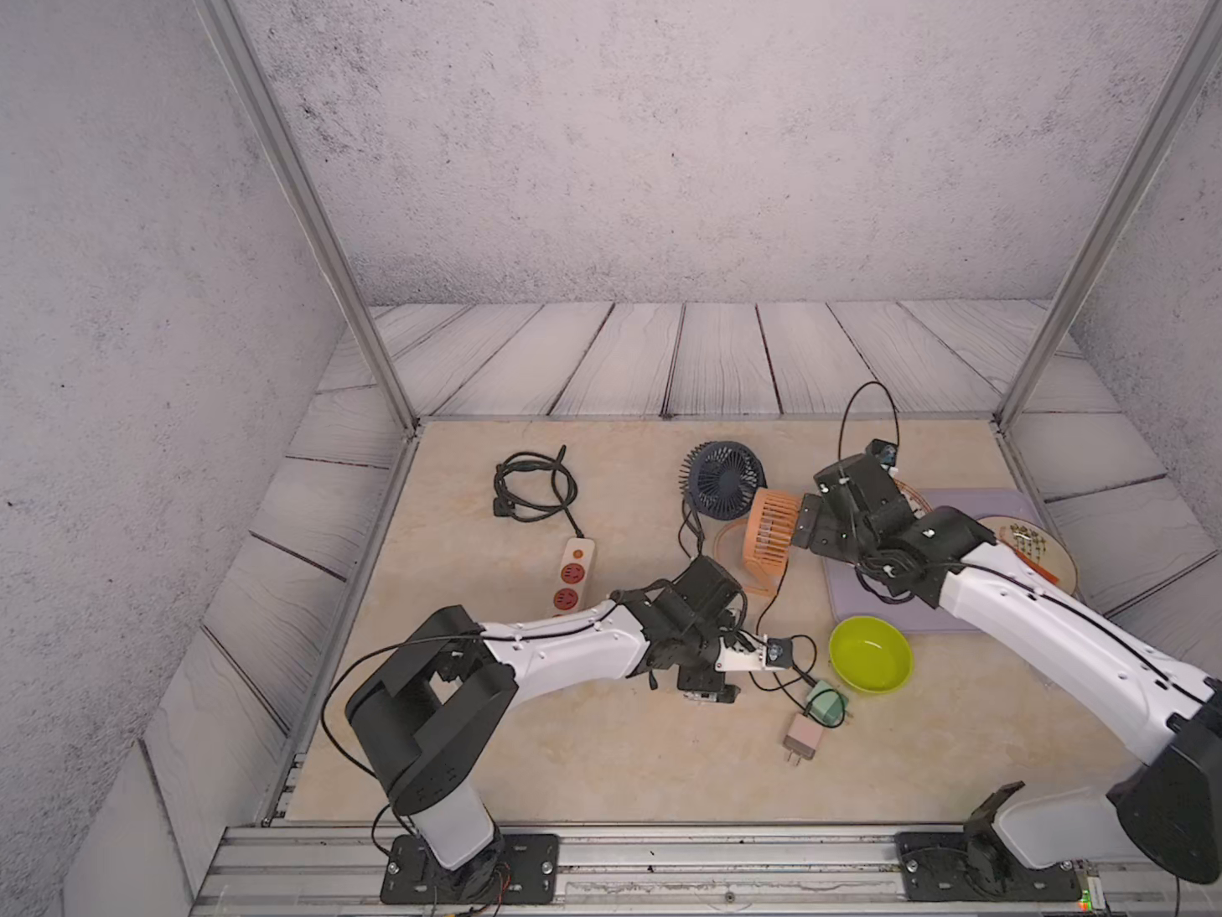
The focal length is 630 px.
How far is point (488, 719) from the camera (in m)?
0.458
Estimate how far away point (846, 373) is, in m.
1.191
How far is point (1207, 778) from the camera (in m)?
0.392
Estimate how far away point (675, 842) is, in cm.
77.9
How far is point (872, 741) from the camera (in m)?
0.848
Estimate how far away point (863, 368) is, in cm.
118.2
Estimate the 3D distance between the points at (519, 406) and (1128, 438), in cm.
104.1
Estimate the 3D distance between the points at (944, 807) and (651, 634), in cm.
48.4
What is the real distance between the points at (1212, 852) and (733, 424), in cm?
91.9
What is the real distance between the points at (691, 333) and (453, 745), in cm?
82.5
